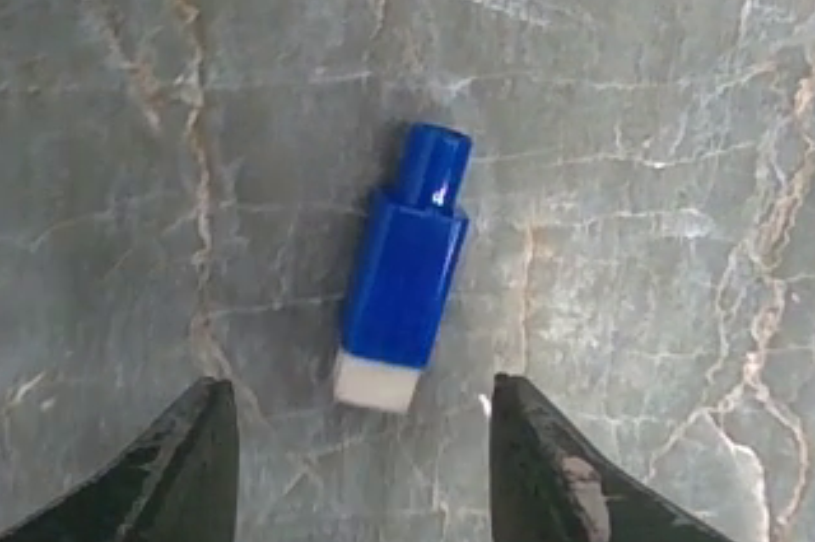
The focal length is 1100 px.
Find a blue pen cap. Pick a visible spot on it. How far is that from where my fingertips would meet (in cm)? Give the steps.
Where the fingertips would meet: at (362, 401), depth: about 14.9 cm
Blue pen cap: at (403, 273), depth: about 15.2 cm
Forward = object depth - fingertip depth = 15.2 - 14.9 = 0.3 cm
Right of the fingertips: about 0.6 cm
Down from the fingertips: about -1.7 cm
Total distance = sqrt(forward^2 + right^2 + down^2) = sqrt(0.3^2 + 0.6^2 + (-1.7)^2) = 1.8 cm
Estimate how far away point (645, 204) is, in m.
0.163
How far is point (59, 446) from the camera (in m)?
0.167
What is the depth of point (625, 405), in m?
0.173
